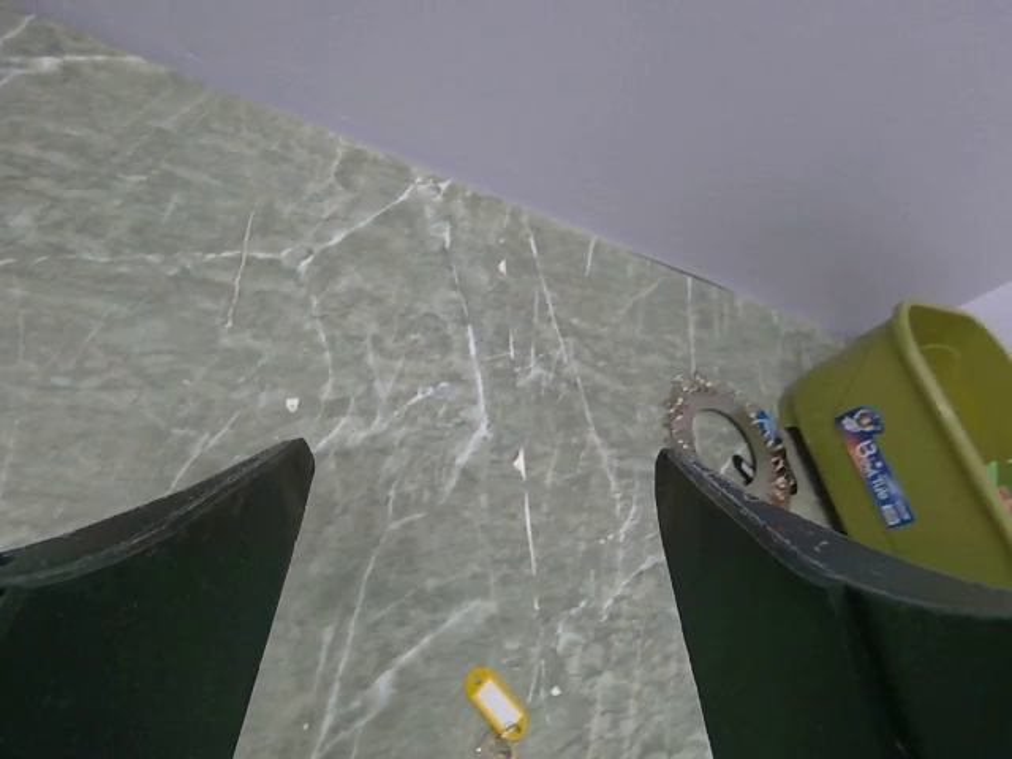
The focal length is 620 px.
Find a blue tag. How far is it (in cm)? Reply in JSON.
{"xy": [859, 426], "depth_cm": 62.3}
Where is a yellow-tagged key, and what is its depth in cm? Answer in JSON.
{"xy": [494, 699], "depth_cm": 38.1}
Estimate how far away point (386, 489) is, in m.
0.414
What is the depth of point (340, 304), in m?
0.464
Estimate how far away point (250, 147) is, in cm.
48.6
